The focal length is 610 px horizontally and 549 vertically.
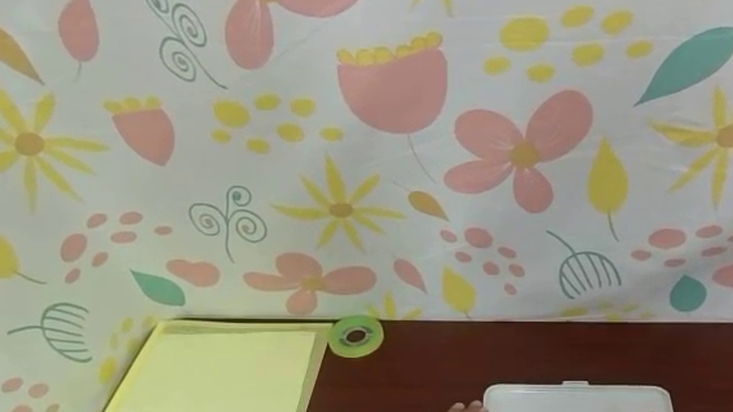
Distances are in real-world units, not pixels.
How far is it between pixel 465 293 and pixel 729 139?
34.2cm

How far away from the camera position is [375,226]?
0.661 meters

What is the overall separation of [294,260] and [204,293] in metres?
0.152

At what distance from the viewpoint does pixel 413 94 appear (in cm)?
52.5

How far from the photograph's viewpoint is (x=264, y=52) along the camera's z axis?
532 millimetres

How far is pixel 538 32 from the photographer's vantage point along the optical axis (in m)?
0.470

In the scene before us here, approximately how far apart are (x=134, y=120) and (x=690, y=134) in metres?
0.502

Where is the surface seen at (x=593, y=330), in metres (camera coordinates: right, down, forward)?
(0.287, 0.173, 0.735)

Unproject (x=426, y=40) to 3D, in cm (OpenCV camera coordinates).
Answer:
(4.6, -13.3, 48.2)

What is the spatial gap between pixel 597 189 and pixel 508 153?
0.095 m

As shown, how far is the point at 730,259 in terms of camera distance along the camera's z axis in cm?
58.7

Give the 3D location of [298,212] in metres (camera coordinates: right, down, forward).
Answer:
(-0.067, 0.009, 0.654)

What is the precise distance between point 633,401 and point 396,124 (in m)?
0.386

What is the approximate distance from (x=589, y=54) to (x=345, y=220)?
0.975 ft

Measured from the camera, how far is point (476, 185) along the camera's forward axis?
59.1cm

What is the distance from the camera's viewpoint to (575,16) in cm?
45.7

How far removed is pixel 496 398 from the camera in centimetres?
62.7

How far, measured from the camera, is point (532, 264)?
2.153 ft
